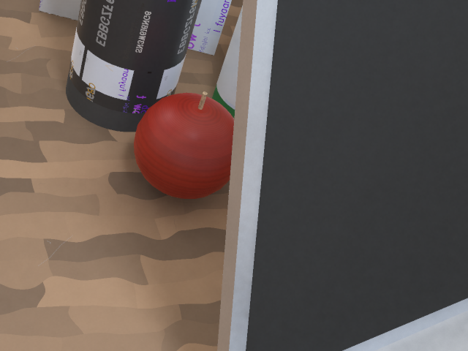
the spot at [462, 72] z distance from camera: 0.36 meters
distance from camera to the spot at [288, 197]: 0.32 meters
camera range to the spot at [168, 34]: 0.45 meters
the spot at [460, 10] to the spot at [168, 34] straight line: 0.17 meters
